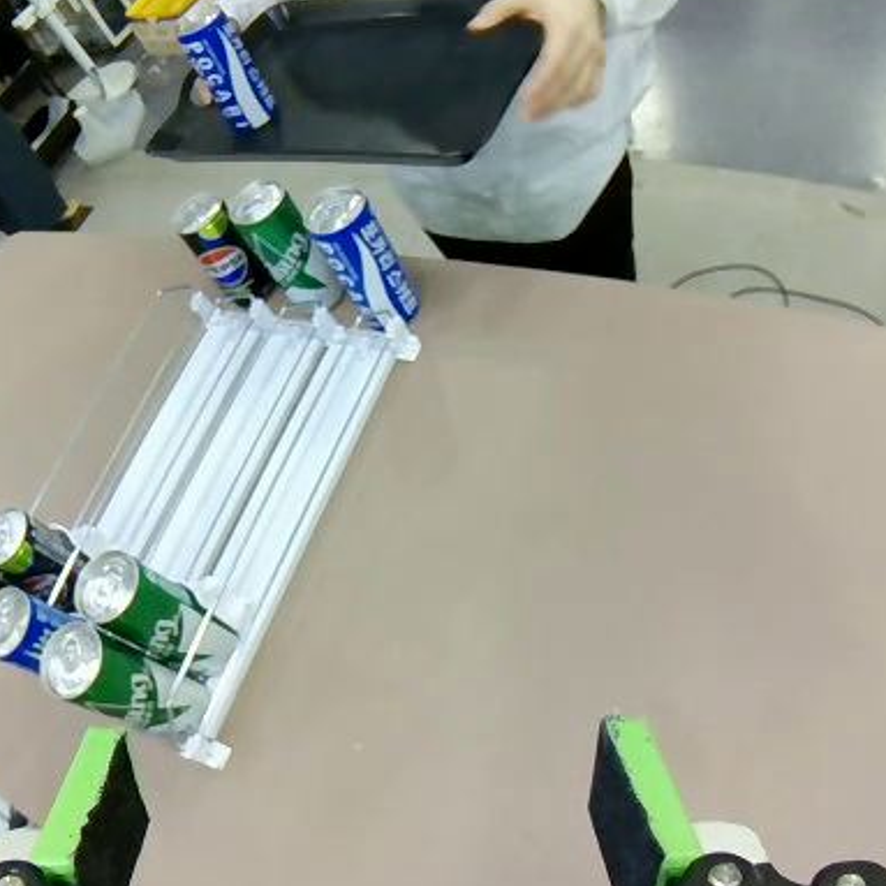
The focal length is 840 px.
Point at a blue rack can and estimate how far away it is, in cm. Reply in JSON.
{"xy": [345, 230], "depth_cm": 62.3}
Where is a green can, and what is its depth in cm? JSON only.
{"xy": [269, 218], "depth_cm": 65.9}
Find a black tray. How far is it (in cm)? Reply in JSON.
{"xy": [380, 75], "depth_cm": 67.5}
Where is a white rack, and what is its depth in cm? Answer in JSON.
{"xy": [223, 473], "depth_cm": 71.3}
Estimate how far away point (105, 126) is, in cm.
271.2
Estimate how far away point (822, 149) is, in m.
1.709
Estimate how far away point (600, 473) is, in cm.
59.0
